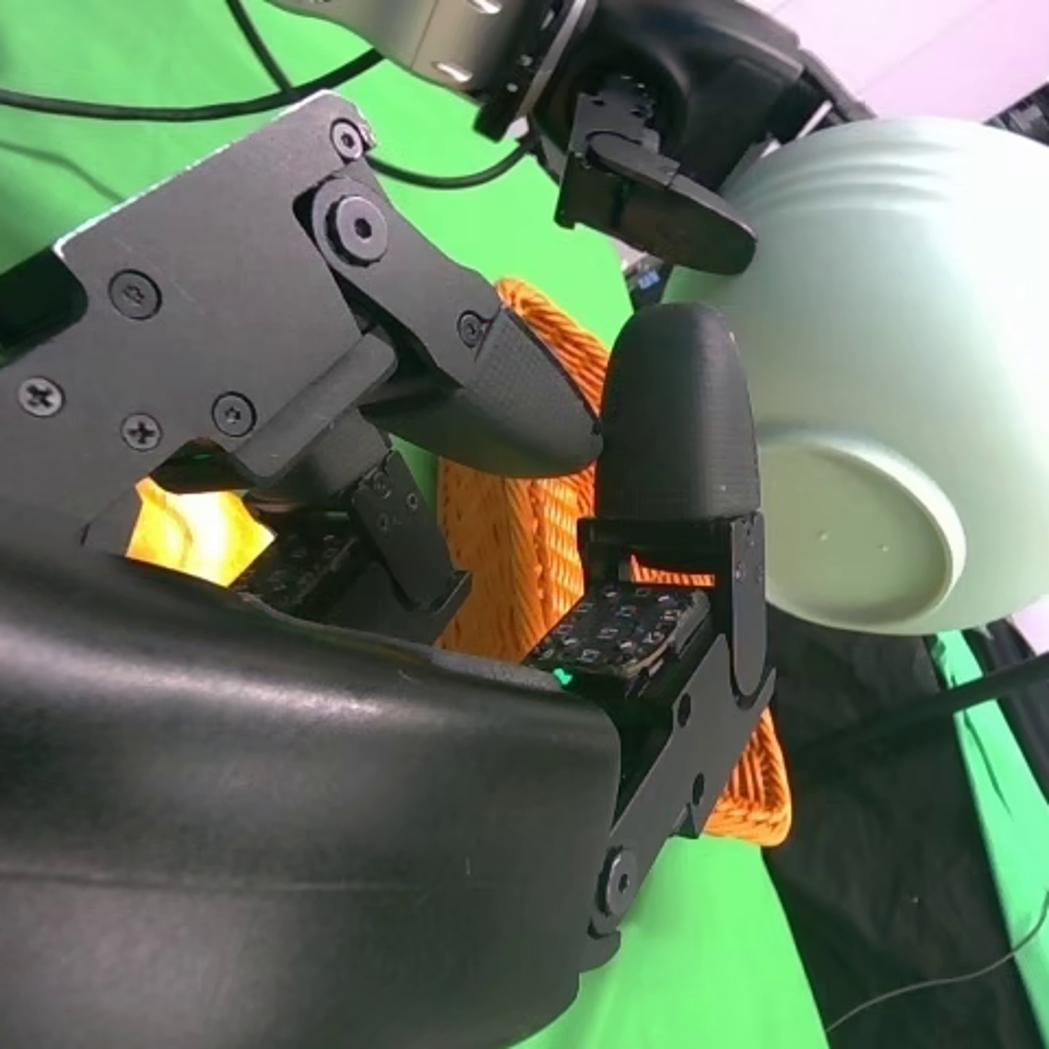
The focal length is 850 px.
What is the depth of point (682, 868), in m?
0.474
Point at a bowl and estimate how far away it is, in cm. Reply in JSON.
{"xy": [951, 418], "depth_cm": 24.9}
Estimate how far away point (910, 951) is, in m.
0.793
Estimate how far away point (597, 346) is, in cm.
52.2
